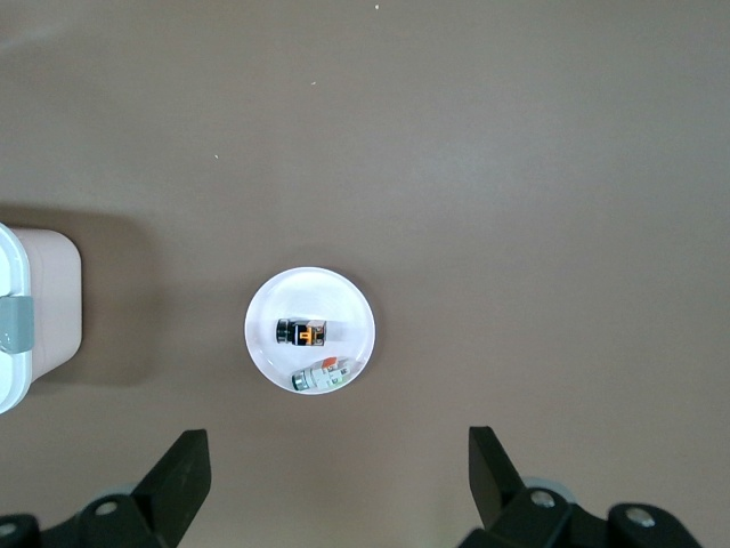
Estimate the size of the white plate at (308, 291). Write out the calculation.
Actual span: about 18.4 cm
Edges: (263, 285), (355, 377)
Span in the image = sqrt((355 - 263)^2 + (377 - 285)^2) = 130 px
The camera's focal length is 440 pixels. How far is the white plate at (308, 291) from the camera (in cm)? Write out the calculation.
Depth = focal length * actual span / span in the image = 440 * 18.4 / 130 = 62.3 cm
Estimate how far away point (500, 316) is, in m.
0.629
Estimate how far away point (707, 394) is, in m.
0.632
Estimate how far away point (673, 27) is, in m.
0.571
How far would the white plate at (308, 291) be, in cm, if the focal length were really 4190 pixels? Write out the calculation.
Depth = focal length * actual span / span in the image = 4190 * 18.4 / 130 = 593.0 cm
